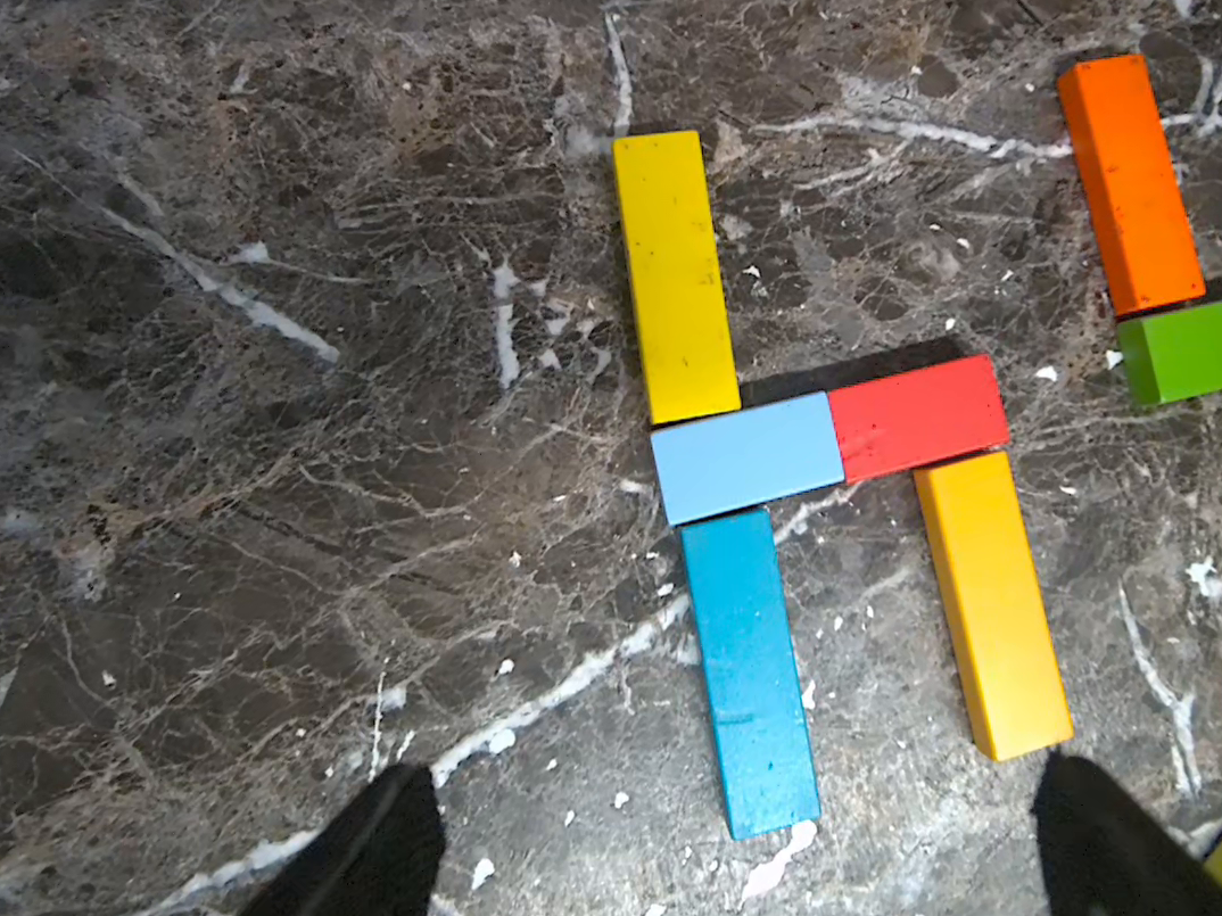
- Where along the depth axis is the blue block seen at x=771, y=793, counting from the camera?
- 9.3 in
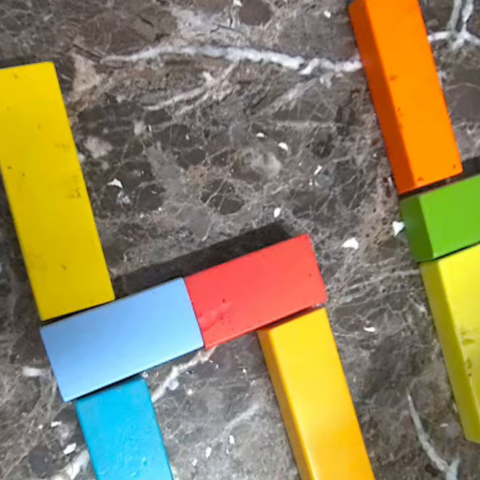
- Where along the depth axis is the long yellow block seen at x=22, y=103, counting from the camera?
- 7.4 in
